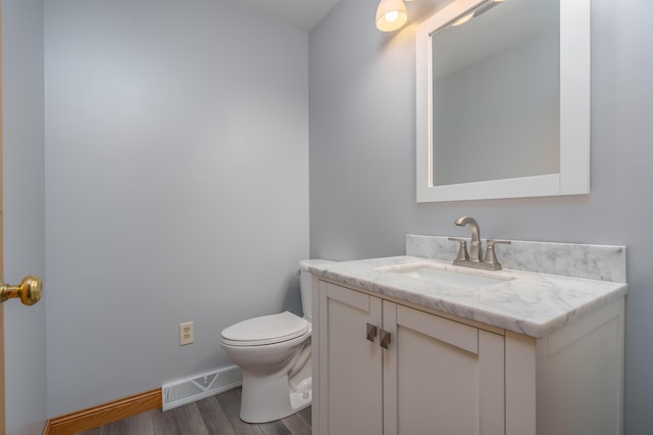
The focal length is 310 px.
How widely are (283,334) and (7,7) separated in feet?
5.01

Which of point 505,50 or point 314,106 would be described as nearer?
point 505,50

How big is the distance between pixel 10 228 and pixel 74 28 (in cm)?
109

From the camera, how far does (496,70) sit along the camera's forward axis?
112 centimetres

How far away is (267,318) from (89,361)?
866 mm

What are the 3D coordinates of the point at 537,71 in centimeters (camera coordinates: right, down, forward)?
(68, -47, 100)

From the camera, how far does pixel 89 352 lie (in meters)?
1.49

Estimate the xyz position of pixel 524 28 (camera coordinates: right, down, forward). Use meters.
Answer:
(0.66, -0.63, 1.03)

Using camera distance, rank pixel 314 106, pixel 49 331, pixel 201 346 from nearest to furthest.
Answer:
pixel 49 331
pixel 201 346
pixel 314 106

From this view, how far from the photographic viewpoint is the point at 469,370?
639 mm

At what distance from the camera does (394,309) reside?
799mm

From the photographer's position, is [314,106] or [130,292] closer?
[130,292]

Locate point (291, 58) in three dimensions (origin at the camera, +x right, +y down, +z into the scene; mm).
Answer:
(-242, -1093, 2113)

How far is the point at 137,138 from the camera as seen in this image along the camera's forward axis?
1.59 metres

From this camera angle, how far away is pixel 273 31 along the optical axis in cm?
203

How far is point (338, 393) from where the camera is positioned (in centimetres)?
99

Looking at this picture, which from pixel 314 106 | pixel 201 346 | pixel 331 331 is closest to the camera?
pixel 331 331

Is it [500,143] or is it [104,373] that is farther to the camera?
[104,373]

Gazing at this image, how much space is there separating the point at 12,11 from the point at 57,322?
1247mm

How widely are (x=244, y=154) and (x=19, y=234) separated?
1.12m

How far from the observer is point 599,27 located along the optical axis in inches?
33.9

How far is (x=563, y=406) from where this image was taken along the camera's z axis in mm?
600

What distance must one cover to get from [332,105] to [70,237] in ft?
5.08
